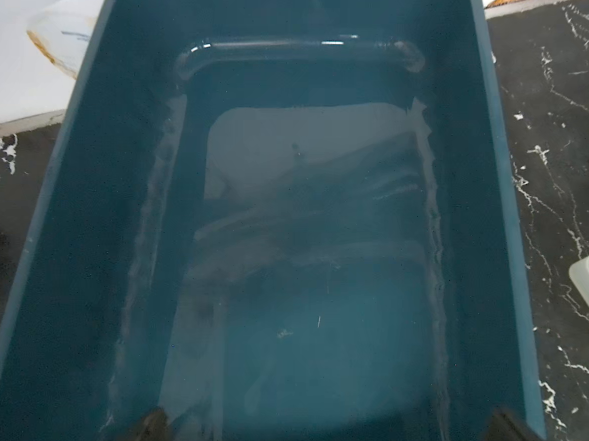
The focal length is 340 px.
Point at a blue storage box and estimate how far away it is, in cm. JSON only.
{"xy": [272, 275], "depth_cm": 23.7}
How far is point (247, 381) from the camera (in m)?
0.22
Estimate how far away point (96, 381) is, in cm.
20.6
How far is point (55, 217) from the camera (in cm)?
18.2
